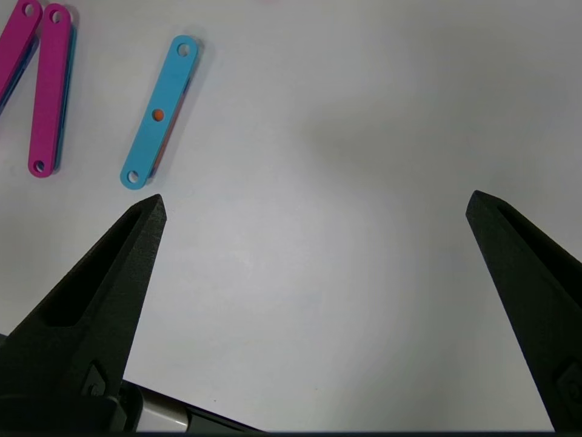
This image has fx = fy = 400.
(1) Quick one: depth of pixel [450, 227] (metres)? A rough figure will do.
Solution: Around 0.29 metres
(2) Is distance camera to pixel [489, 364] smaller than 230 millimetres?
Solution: No
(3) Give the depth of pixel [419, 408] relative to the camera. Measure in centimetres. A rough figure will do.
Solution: Around 31 centimetres
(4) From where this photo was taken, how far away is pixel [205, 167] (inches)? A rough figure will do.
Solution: Around 12 inches
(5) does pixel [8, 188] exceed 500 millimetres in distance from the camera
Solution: No
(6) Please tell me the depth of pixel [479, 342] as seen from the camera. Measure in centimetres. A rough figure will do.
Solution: Around 30 centimetres
